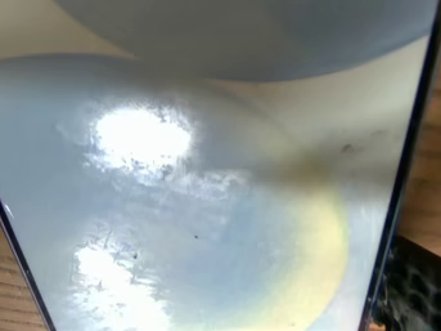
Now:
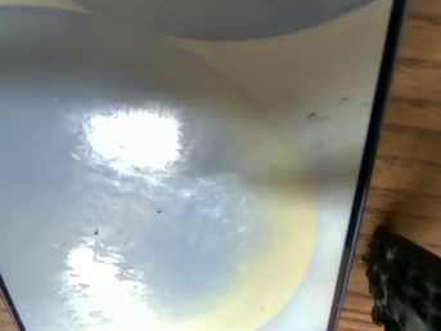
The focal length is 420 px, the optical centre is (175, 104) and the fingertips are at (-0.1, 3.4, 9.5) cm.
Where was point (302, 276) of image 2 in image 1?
[333, 293]
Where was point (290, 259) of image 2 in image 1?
[319, 274]
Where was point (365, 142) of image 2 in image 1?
[396, 167]
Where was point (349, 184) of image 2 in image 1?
[381, 206]
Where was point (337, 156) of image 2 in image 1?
[370, 181]
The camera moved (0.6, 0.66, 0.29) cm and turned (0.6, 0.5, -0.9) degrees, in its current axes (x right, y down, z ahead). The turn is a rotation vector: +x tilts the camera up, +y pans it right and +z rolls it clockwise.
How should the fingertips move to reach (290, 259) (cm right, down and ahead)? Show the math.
In image 1: (319, 274)
Lens distortion: small
Corrected for the turn = (319, 274) rotated by (-0.6, -0.5, 0.9) degrees = (313, 281)
Shift in x = 313 - 290 = 23 px
Pixels from centre = 313 - 175 = 138 px
Depth = (focal length * move right - pixels from centre * move ahead) / shift = (420 * 0.6 - 138 * 0.29) / 23 = (252 - 40.02) / 23 = 211.98 / 23 = 9.2 cm
Right of the camera = (x - centre x) * depth / focal length = (290 - 175) * 9.2 / 420 = 2.5 cm
Down from the camera = (y - centre y) * depth / focal length = (259 - 104) * 9.2 / 420 = 3.4 cm
Offset = (right, down, depth) - fingertips = (2.5, 3.4, 9.2) - (-0.1, 3.4, 9.5) = (2.6, 0.0, -0.3) cm
Between the fingers? maybe
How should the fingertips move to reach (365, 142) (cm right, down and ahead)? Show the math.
In image 1: (396, 167)
Lens distortion: small
Corrected for the turn = (396, 167) rotated by (-0.6, -0.5, 0.9) degrees = (391, 175)
Shift in y = 175 - 142 = 33 px
Pixels from centre = 175 - 104 = 71 px
Depth = (focal length * move down - pixels from centre * move ahead) / shift = (420 * 0.66 - 71 * 0.29) / 33 = (277.2 - 20.59) / 33 = 256.61 / 33 = 7.8 cm
Right of the camera = (x - centre x) * depth / focal length = (365 - 175) * 7.8 / 420 = 3.5 cm
Down from the camera = (y - centre y) * depth / focal length = (142 - 104) * 7.8 / 420 = 0.7 cm
Offset = (right, down, depth) - fingertips = (3.5, 0.7, 7.8) - (-0.1, 3.4, 9.5) = (3.6, -2.7, -1.7) cm
Between the fingers? no
